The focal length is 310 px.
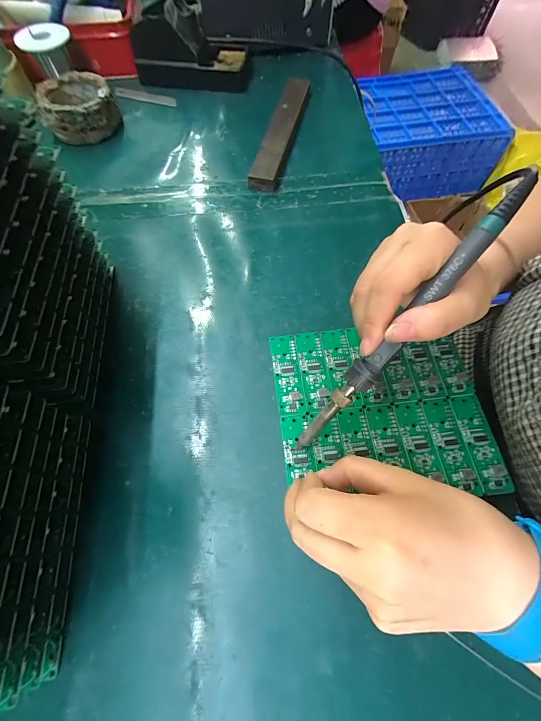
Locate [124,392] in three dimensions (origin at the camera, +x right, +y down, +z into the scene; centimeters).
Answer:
(-11.9, 2.6, 25.1)

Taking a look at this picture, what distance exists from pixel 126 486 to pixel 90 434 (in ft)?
0.168

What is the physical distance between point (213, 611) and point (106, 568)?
0.246 ft

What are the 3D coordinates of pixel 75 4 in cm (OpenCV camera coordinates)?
(-24.1, -44.1, 37.8)

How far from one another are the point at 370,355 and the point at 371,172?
285mm

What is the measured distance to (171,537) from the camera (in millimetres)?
207

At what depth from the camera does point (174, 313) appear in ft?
0.923

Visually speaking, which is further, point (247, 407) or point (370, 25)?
point (370, 25)

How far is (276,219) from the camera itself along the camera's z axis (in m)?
0.328

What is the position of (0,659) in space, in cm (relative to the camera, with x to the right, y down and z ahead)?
(-13.3, 14.7, 15.1)

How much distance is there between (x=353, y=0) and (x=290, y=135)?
1002 mm

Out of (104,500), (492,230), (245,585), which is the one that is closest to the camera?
(492,230)

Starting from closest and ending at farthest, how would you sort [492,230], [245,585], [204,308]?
[492,230] < [245,585] < [204,308]

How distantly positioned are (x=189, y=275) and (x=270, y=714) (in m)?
0.317

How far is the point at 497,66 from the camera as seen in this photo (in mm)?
1770

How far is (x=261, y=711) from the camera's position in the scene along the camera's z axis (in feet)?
0.556

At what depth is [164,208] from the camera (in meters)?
0.336

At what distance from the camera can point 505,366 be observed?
0.195m

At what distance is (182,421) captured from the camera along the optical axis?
24.0 cm

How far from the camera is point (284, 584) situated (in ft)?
0.636

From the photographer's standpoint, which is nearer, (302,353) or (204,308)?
(302,353)

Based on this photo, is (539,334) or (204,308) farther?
(204,308)

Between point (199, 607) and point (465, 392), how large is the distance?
0.237 metres
